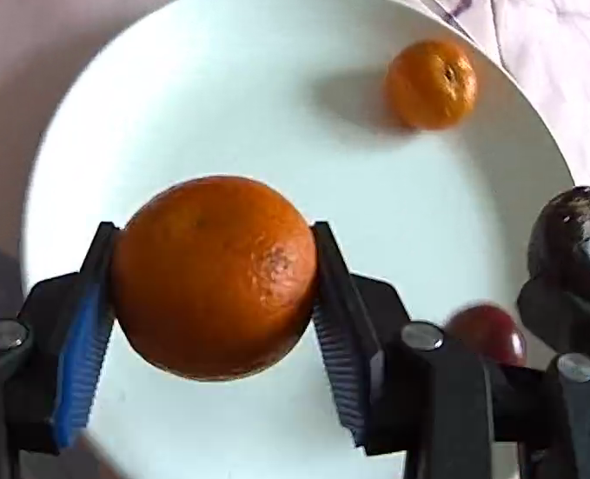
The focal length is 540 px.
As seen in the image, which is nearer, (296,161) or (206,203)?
(206,203)

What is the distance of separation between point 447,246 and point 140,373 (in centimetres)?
14.8

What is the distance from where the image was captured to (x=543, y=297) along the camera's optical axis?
14.1 cm

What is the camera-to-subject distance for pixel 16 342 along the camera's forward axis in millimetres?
75

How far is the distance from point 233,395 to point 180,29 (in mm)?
154

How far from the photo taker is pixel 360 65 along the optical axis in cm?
25.9

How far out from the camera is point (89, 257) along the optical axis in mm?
102

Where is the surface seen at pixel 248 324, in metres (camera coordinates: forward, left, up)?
(0.097, 0.008, -0.016)

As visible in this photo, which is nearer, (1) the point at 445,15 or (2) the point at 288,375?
(2) the point at 288,375

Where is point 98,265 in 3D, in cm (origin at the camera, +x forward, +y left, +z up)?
(10.2, 3.9, -0.6)

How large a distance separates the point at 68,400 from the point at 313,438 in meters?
0.148

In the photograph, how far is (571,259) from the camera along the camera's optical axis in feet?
0.448

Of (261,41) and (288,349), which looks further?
(261,41)

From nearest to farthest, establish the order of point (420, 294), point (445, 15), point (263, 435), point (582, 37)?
1. point (263, 435)
2. point (420, 294)
3. point (445, 15)
4. point (582, 37)

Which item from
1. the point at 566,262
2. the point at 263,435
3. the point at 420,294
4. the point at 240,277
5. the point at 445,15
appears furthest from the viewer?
the point at 445,15

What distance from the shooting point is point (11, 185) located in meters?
0.199

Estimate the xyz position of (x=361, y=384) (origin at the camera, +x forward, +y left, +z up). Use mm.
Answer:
(81, -11, -23)

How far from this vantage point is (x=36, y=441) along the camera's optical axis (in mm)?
68

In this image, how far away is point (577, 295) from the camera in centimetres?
13.6

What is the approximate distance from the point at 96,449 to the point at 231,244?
100mm

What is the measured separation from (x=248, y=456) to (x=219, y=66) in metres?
0.167

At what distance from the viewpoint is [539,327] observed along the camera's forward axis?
14.6cm

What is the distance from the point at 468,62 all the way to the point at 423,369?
20.7 cm
